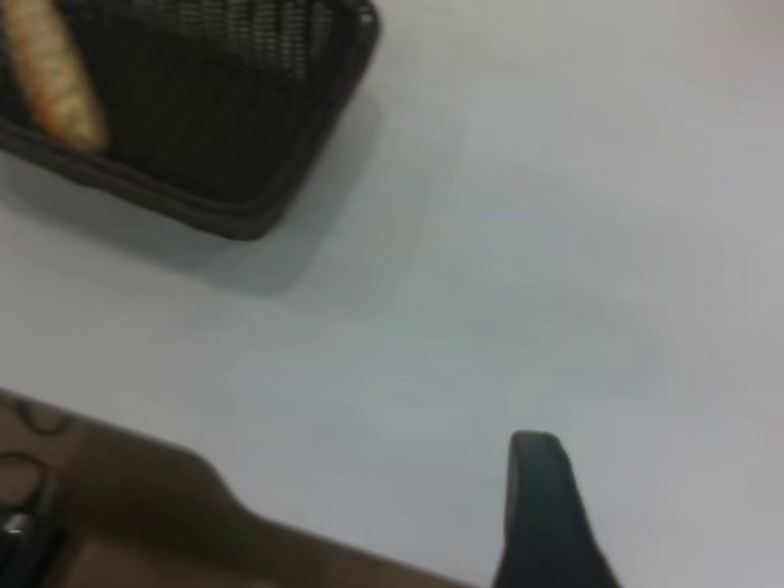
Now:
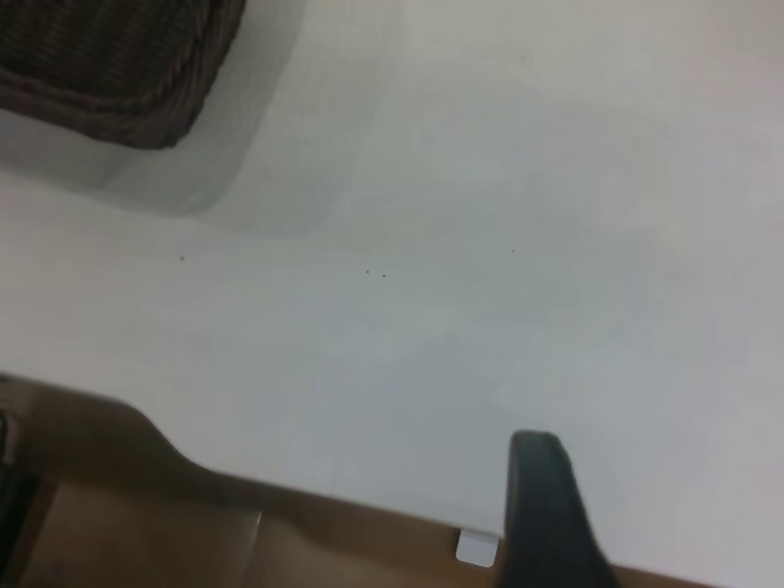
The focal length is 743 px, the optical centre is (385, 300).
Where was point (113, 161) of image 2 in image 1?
[208, 247]
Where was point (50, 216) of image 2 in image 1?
[151, 289]
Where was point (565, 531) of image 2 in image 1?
on the gripper
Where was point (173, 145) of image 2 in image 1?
[261, 237]
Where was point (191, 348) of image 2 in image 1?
[258, 412]
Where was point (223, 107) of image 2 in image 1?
[304, 210]
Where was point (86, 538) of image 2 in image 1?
out of view
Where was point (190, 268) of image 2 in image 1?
[264, 344]
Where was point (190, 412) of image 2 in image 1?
[252, 468]
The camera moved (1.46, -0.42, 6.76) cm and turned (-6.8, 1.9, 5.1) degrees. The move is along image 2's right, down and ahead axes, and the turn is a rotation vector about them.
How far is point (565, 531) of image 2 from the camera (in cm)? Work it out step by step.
Same point in image 1: it moves with the camera, so can't triangulate
Depth ≈ 9.3 cm
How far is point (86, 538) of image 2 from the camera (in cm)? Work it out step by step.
Same point in image 1: out of view, so can't triangulate
Depth ≈ 112.6 cm
